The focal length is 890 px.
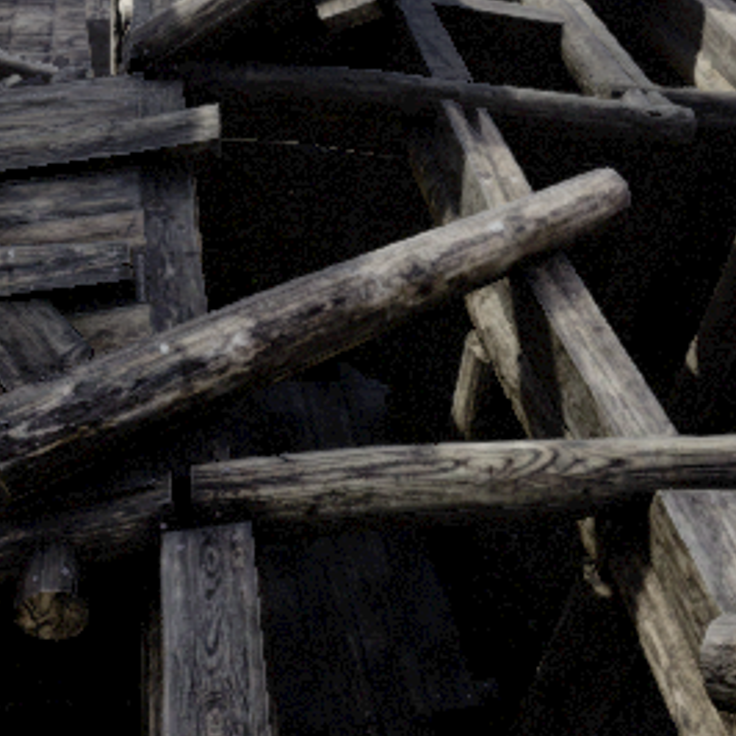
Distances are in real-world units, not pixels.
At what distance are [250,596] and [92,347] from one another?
1.90 metres

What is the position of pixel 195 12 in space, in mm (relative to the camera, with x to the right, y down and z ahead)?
(-1245, -2603, 7649)

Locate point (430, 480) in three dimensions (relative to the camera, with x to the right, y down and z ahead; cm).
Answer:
(32, 57, 429)

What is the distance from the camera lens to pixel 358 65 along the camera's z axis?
1026 centimetres

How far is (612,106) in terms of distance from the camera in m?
8.50

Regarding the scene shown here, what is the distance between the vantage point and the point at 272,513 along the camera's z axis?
4.14 metres

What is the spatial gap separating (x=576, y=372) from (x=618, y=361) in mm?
304

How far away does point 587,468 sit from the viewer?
4535mm

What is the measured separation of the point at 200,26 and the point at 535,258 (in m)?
3.38

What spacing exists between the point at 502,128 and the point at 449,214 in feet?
4.40

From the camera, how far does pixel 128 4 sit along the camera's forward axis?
10.2m

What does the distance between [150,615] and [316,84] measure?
514 cm

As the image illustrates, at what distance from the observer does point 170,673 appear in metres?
3.42

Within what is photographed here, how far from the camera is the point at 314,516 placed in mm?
4186

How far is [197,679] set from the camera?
3401 mm

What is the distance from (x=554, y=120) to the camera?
8.42 metres

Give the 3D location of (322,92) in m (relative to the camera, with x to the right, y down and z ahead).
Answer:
(-0.31, -2.18, 8.01)
